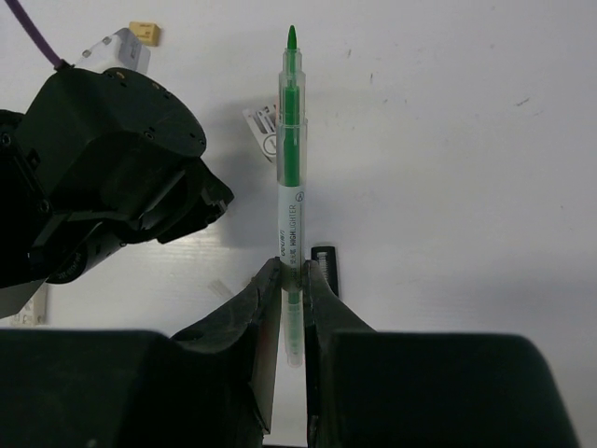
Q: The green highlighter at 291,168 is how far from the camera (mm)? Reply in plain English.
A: The photo places the green highlighter at 291,168 at a depth of 117 mm.
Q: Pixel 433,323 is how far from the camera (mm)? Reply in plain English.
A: The photo places pixel 433,323 at a depth of 347 mm.
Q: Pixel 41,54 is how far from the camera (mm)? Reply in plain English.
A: The photo places pixel 41,54 at a depth of 446 mm.
